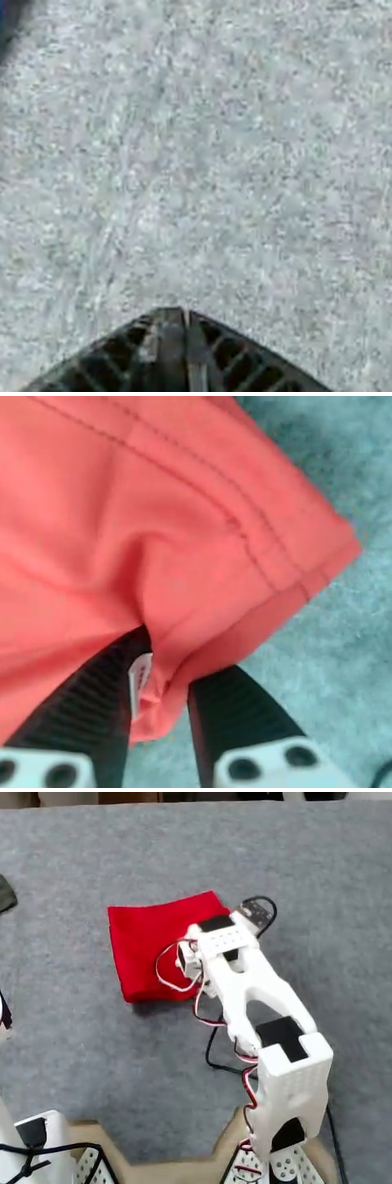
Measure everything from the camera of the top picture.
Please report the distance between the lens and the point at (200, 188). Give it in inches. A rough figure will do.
12 in, roughly.
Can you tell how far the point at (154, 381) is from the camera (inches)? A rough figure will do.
It's roughly 5 in from the lens.
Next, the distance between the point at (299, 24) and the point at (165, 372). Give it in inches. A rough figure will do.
They're about 8 in apart.
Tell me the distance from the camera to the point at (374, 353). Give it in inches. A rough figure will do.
Its depth is about 12 in.
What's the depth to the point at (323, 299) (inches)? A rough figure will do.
Close to 12 in.
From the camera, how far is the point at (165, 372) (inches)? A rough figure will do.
Depth: 5 in.
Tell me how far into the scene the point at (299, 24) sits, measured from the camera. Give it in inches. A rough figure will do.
It's roughly 12 in from the lens.
